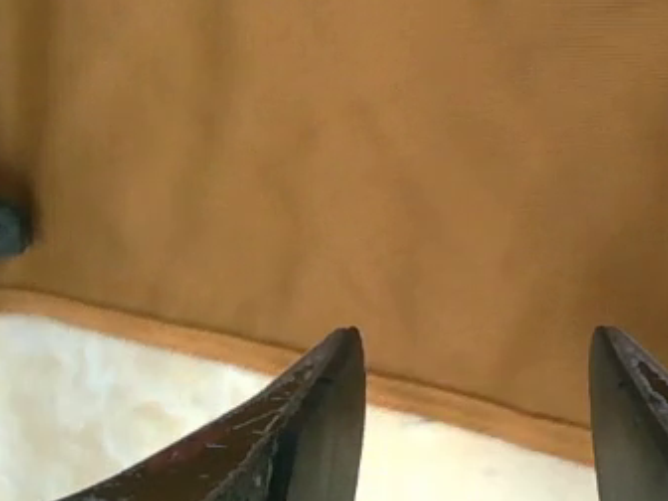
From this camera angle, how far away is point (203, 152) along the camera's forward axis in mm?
236

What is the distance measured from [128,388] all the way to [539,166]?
0.16 m

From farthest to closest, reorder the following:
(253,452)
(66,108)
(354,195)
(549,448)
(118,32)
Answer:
(66,108) → (118,32) → (354,195) → (549,448) → (253,452)

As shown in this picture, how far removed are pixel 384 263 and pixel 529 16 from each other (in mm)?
68

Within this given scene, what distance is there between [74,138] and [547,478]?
0.17 meters

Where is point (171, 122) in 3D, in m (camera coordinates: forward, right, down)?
(0.240, -0.042, -0.034)

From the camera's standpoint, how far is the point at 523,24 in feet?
0.56

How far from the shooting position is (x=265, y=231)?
22.8 centimetres

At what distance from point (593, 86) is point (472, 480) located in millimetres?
100

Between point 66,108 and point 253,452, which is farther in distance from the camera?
point 66,108

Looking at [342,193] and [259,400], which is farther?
[342,193]

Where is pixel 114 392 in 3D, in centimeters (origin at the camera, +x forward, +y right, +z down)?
(28.6, -6.6, 4.4)

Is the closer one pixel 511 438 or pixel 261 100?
pixel 511 438

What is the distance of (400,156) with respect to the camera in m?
0.20

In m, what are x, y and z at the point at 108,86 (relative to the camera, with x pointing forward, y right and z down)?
(0.253, -0.061, -0.046)

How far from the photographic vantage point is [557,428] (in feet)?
0.60

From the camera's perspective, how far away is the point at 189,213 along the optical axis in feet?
0.80

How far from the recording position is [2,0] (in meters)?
0.27

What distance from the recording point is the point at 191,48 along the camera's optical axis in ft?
0.76

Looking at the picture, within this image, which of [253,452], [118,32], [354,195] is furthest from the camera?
[118,32]

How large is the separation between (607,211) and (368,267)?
0.06 m

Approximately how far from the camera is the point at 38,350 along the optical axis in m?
0.31

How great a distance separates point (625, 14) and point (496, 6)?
0.03 metres
